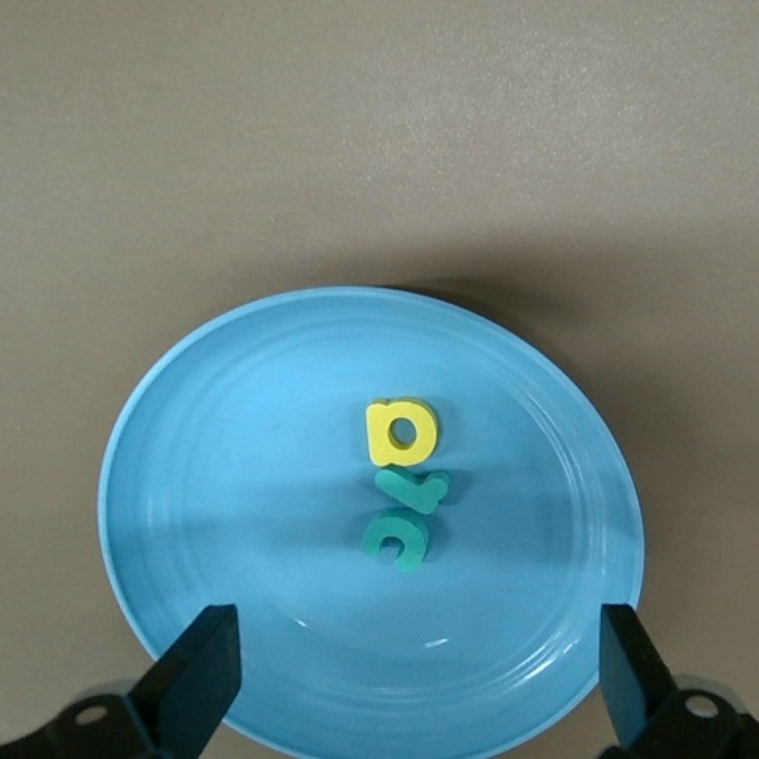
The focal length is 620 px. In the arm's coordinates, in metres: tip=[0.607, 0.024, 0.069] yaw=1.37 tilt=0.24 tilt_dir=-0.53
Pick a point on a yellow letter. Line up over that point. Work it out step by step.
Yellow letter: pixel (386, 449)
Where the gripper would land: (445, 499)
Error right in the image ≈ -0.020 m
Error up in the image ≈ 0.020 m
Image right, in the arm's axes = (cos(yaw), sin(yaw)) = (cos(1.37), sin(1.37)) = (0.199, 0.980)
Image up, in the arm's axes = (-sin(yaw), cos(yaw)) = (-0.980, 0.199)
Move = error right · image right + error up · image up = -0.020 · (0.199, 0.980) + 0.020 · (-0.980, 0.199) = (-0.024, -0.016) m
Target = tip + move = (0.607, 0.024) + (-0.024, -0.016) = (0.583, 0.008) m
Distance to move = √((-0.024)² + (-0.016)²) = 0.029 m
Lined up already (within 0.02 m)? 0.029 ≥ 0.02, so no
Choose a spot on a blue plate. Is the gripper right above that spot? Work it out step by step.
Blue plate: pixel (239, 497)
Where the gripper would land: (445, 499)
Error right in the image ≈ -0.081 m
Error up in the image ≈ -0.003 m
Image right, in the arm's axes = (cos(yaw), sin(yaw)) = (cos(1.37), sin(1.37)) = (0.199, 0.980)
Image up, in the arm's axes = (-sin(yaw), cos(yaw)) = (-0.980, 0.199)
Move = error right · image right + error up · image up = -0.081 · (0.199, 0.980) + (-0.003) · (-0.980, 0.199) = (-0.013, -0.080) m
Target = tip + move = (0.607, 0.024) + (-0.013, -0.080) = (0.594, -0.056) m
Distance to move = √((-0.013)² + (-0.080)²) = 0.081 m
Lined up (within 0.02 m)? 0.081 ≥ 0.02, so no
